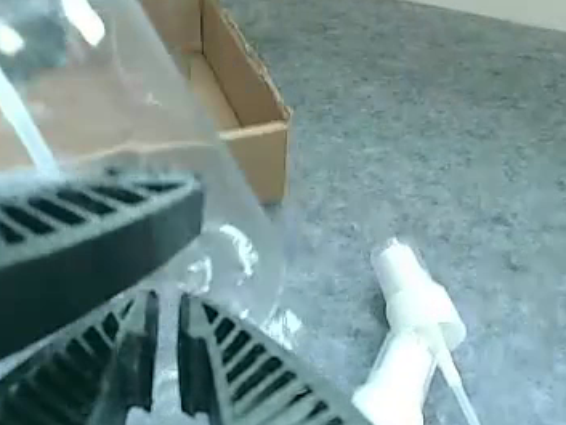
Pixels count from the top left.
Input: depth of the spot at (95,119)
Measure in meters. Leave out the unit.
Output: 0.100
Input: Estimate the camera's range to the spot at (23,44). Measure in meters. Leave out the unit.
Output: 0.086
Input: Estimate the camera's range to the spot at (44,191). Measure in meters. Leave out the unit.
Output: 0.092
